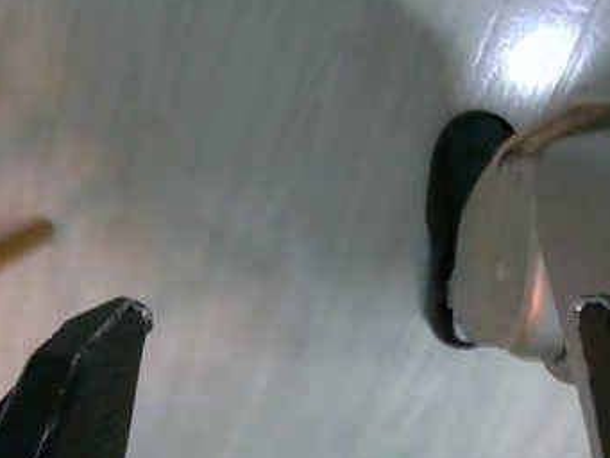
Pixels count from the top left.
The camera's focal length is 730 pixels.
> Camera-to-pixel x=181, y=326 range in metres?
roughly 0.634 meters
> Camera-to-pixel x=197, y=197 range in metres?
roughly 0.601 meters
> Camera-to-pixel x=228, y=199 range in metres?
roughly 0.600 meters
